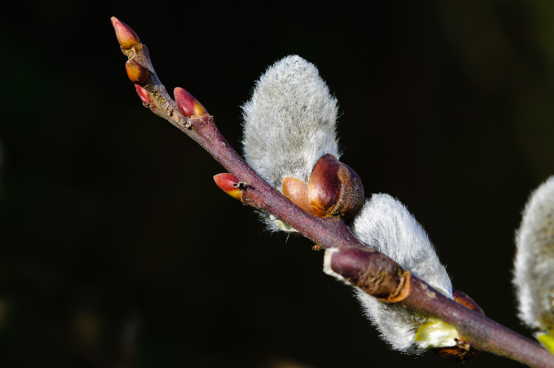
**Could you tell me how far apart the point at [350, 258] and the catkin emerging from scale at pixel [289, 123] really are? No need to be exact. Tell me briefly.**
About 1 inch.

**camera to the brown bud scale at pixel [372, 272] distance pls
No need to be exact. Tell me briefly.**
2 inches.

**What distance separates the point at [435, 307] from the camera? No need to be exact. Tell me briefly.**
It's 2 inches away.

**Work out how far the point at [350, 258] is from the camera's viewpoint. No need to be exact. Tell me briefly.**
Estimated at 2 inches.

